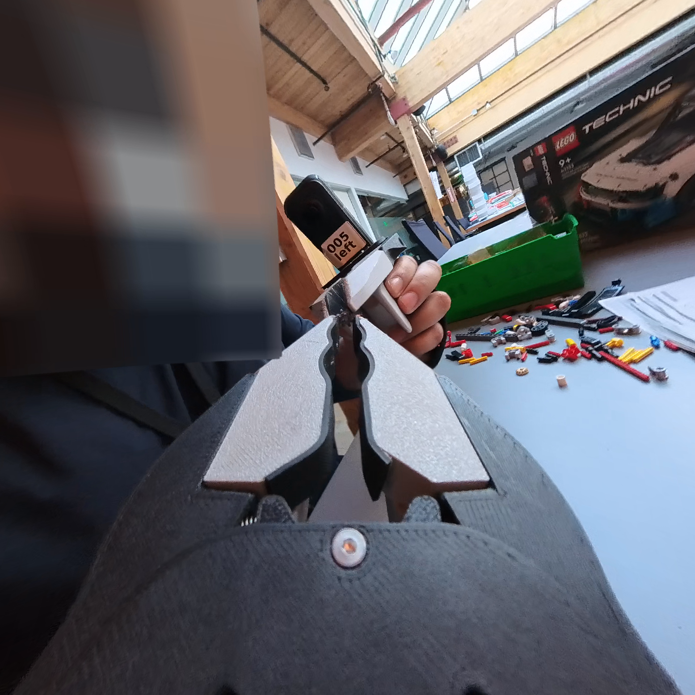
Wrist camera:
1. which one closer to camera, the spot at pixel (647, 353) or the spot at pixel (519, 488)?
The spot at pixel (519, 488).
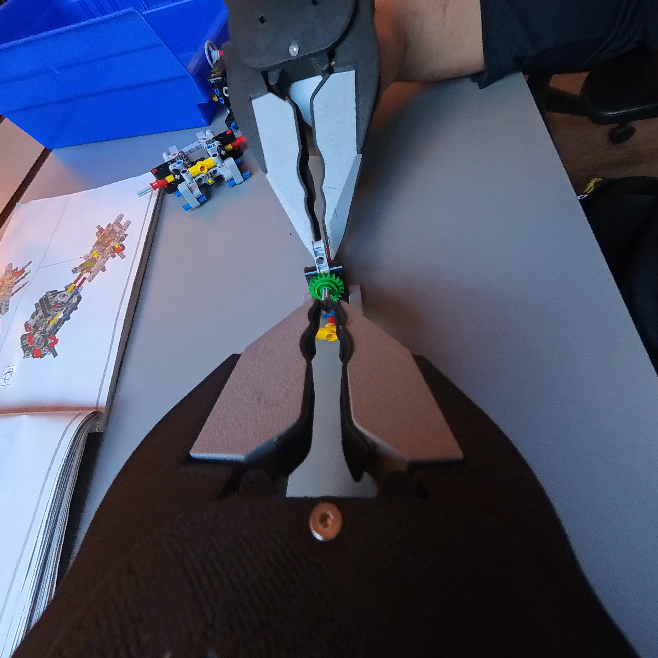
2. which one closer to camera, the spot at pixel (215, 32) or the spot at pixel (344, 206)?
The spot at pixel (344, 206).
